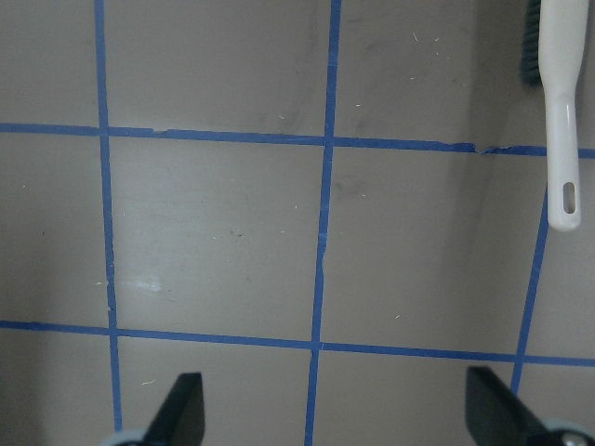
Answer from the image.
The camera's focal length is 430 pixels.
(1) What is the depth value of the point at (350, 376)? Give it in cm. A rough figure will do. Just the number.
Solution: 52
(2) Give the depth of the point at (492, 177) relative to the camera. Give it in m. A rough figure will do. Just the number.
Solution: 0.46
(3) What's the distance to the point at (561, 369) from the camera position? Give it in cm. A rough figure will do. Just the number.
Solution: 50
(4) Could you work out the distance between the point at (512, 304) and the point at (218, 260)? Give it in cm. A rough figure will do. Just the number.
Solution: 34
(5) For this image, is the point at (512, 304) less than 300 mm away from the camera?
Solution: No.
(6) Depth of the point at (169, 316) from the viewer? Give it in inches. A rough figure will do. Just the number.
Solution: 20
